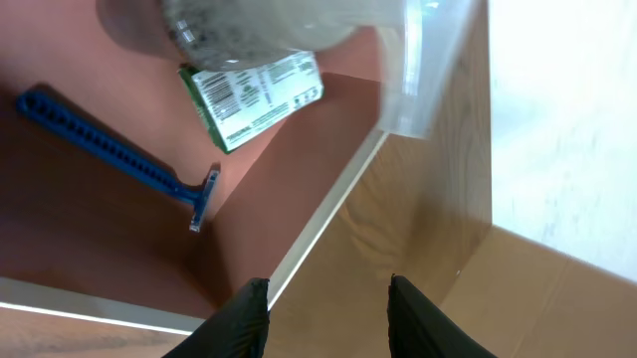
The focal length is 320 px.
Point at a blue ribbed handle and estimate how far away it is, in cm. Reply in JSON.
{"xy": [41, 108], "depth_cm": 15.6}
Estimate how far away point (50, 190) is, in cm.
16.9
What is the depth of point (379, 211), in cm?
41.3
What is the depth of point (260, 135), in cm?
24.9
